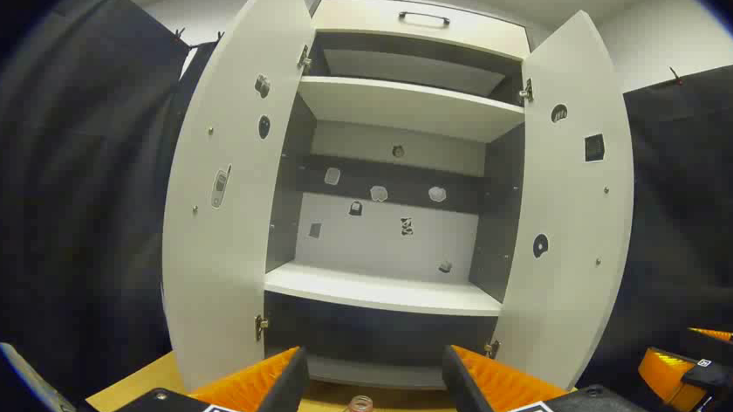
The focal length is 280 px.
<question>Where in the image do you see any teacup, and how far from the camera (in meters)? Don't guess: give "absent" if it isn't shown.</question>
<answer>absent</answer>
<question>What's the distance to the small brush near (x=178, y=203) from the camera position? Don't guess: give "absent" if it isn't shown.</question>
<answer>absent</answer>
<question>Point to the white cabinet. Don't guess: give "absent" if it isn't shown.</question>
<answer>(x=397, y=186)</answer>
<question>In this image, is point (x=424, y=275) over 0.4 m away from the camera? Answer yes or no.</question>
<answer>Yes</answer>
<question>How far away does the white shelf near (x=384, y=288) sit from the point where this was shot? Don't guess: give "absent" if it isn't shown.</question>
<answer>It's about 0.575 m away.</answer>
